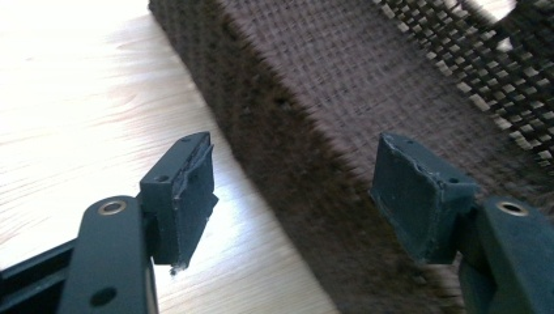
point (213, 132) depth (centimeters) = 24.7
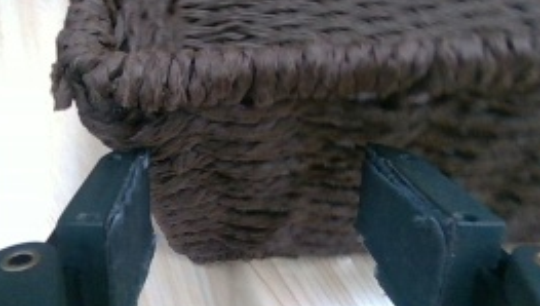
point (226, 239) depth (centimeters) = 17.3
